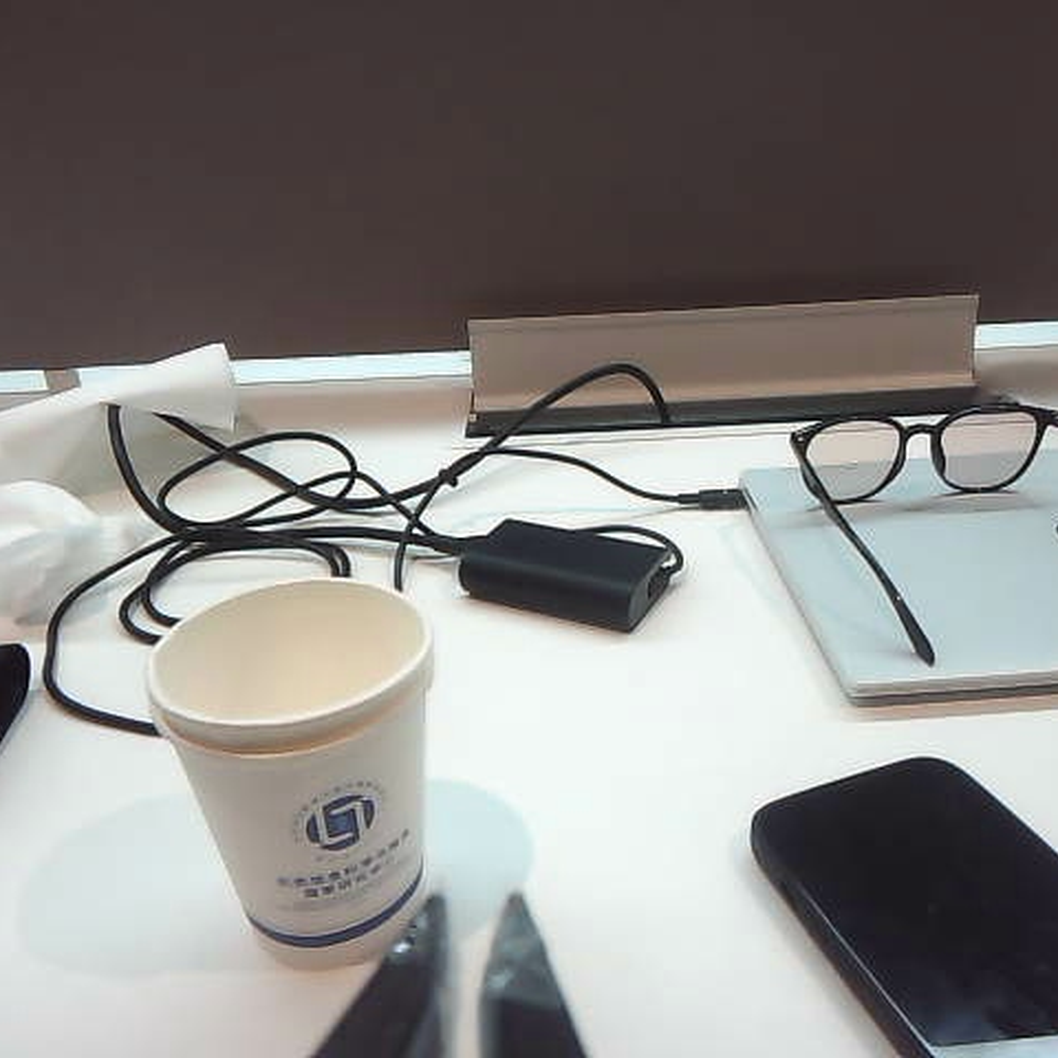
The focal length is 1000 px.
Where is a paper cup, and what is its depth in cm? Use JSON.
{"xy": [305, 761], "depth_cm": 24.7}
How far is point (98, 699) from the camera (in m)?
0.415
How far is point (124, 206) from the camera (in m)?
0.706
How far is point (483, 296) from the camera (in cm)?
75.0
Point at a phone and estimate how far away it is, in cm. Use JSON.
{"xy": [988, 913], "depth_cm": 28.7}
